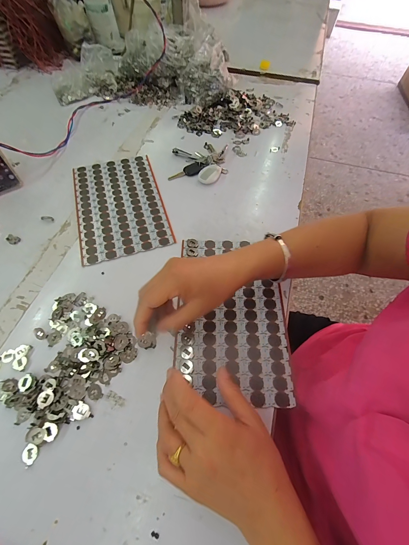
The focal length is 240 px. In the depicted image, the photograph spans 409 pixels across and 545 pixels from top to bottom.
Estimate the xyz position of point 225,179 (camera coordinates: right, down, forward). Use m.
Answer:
(0.044, -0.192, 0.504)

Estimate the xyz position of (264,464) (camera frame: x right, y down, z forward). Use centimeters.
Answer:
(5.3, 16.9, 21.5)

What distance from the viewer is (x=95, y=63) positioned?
0.67 metres

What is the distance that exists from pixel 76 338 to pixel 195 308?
184mm

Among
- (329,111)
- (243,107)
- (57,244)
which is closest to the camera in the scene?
(57,244)

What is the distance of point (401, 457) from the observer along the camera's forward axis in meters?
0.17

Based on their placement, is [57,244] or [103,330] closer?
[103,330]

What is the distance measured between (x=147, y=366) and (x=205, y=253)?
194 millimetres

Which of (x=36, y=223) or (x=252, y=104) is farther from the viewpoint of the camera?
(x=252, y=104)

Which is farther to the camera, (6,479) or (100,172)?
(100,172)

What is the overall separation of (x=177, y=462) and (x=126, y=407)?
0.10m

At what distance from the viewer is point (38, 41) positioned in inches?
28.75

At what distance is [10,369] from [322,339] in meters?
0.48

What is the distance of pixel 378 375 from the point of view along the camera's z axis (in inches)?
8.27

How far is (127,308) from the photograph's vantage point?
14.34 inches

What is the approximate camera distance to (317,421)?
28.9 centimetres

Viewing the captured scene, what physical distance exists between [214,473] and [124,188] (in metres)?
0.47

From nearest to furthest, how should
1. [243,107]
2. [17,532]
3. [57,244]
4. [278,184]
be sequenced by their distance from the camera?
[17,532], [57,244], [278,184], [243,107]

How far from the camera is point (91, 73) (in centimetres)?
66.3

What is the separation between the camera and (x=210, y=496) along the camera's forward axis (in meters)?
0.21

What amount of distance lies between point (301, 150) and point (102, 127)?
18.93 inches

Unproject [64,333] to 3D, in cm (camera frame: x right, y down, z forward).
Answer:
(-19.6, 8.6, 34.1)

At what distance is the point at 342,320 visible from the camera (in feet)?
3.76
